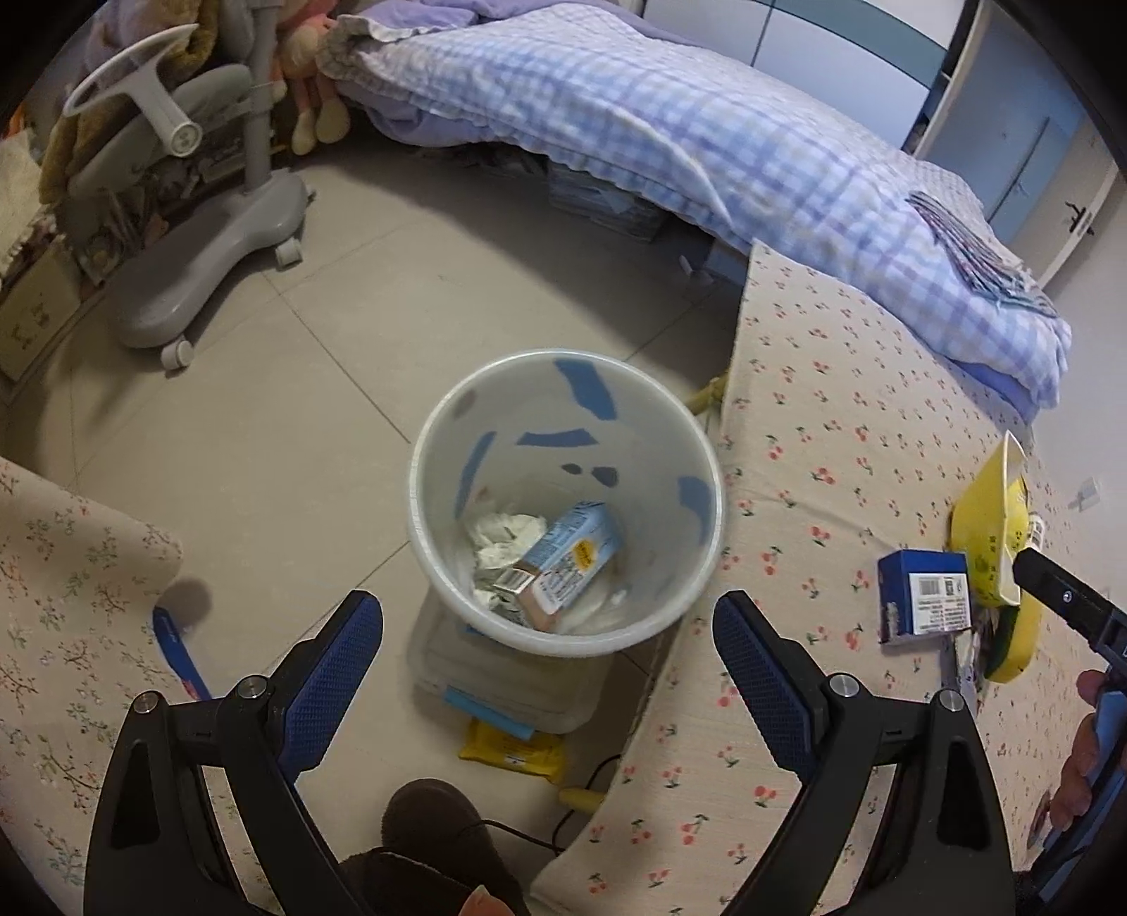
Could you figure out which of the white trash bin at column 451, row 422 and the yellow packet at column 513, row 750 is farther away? the yellow packet
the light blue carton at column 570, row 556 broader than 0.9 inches yes
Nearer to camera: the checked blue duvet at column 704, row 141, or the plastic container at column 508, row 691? the plastic container
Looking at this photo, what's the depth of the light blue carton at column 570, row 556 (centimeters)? roughly 34.6 centimeters
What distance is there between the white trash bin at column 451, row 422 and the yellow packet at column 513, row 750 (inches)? roughly 14.1 inches
